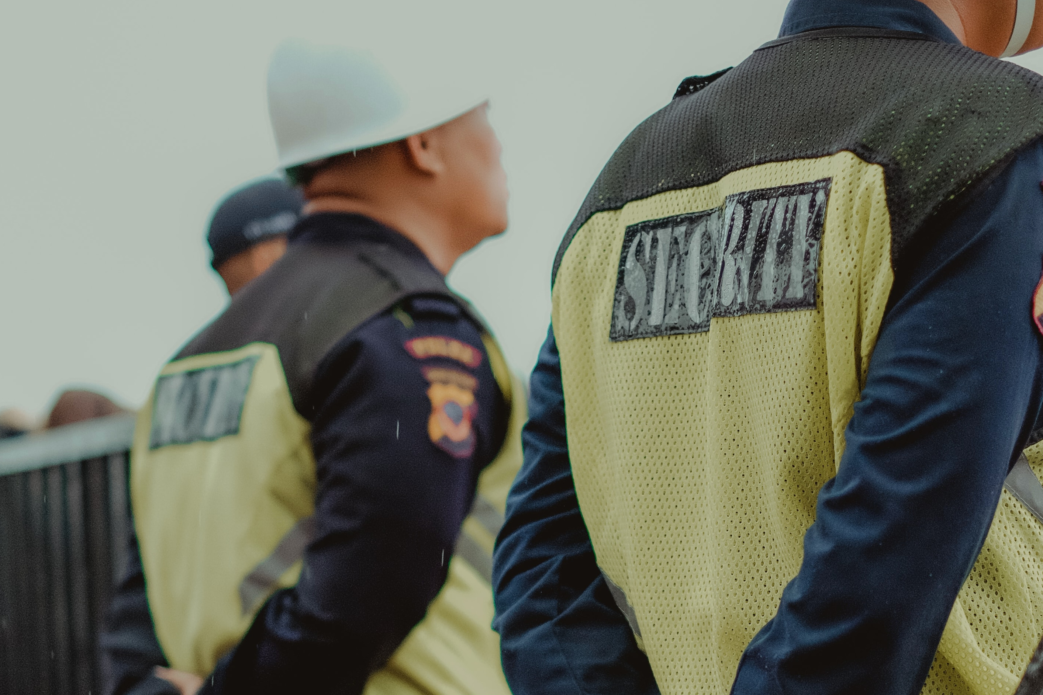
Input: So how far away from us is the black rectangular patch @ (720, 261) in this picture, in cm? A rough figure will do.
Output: 145 cm
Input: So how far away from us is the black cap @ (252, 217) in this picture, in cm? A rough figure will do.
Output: 281 cm
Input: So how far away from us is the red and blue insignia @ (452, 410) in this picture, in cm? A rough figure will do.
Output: 197 cm
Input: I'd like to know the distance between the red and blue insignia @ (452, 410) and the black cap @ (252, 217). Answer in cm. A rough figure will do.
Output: 98 cm
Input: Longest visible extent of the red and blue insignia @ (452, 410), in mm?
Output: 116 mm
